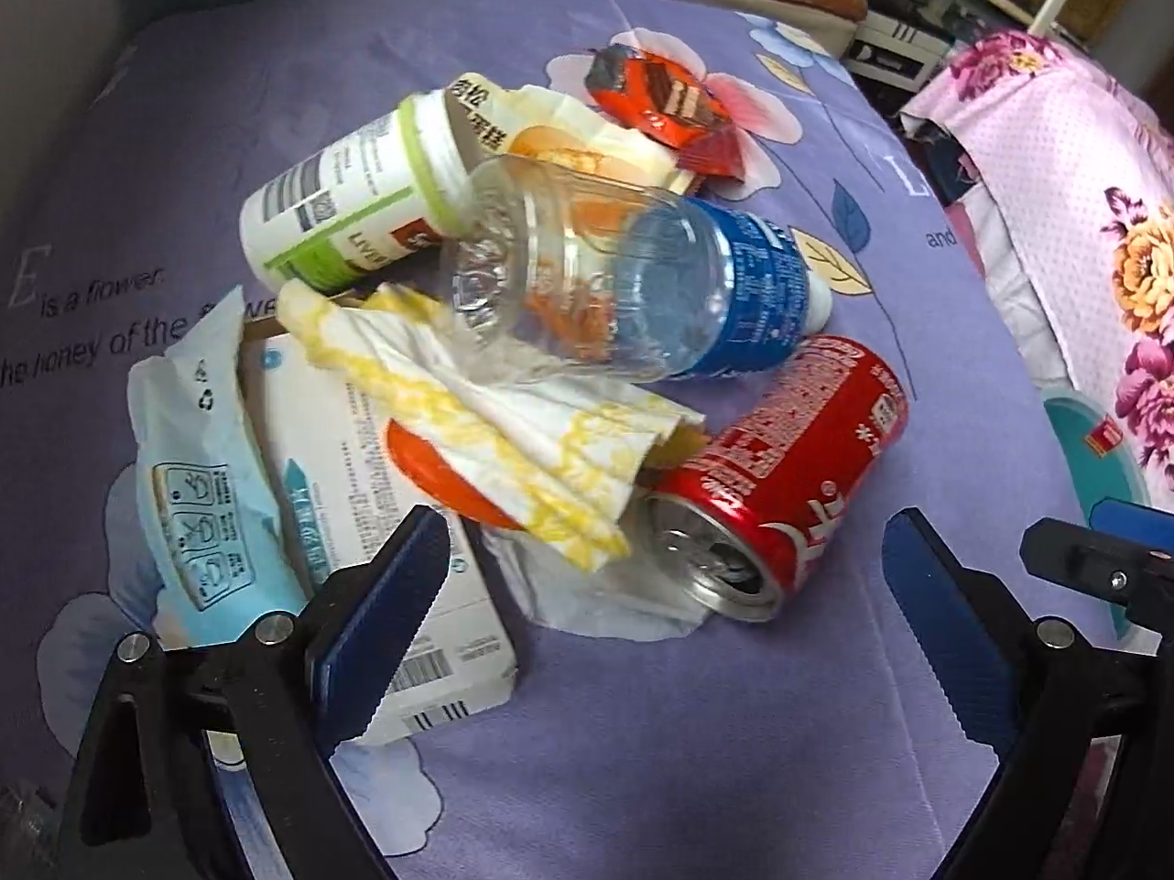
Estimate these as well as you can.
Does a 3 in opening suffice to grasp the red soda can across its width? Reply YES or NO. -> YES
Checking: how far is the red snack wrapper @ x=644, y=92 from my camera right now (inches)? Roughly is fine. Digits only. -> 10
